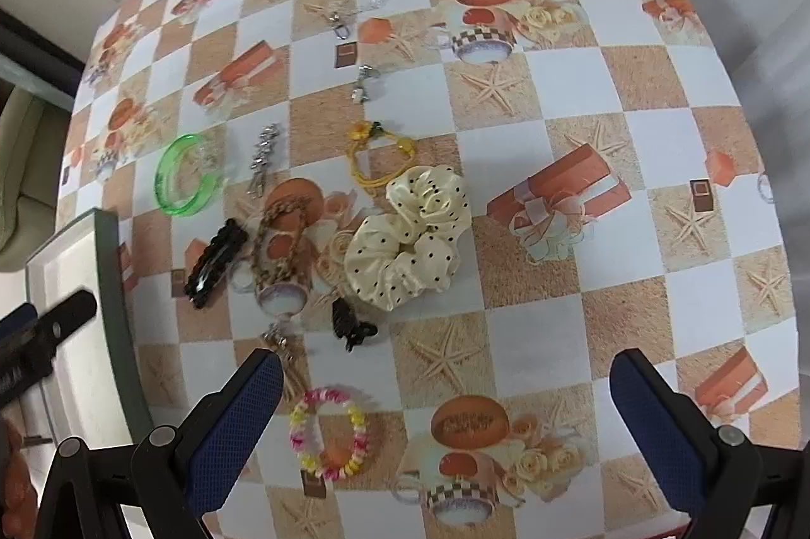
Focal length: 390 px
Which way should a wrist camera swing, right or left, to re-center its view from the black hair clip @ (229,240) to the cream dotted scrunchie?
right
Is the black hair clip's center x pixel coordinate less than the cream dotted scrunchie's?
yes
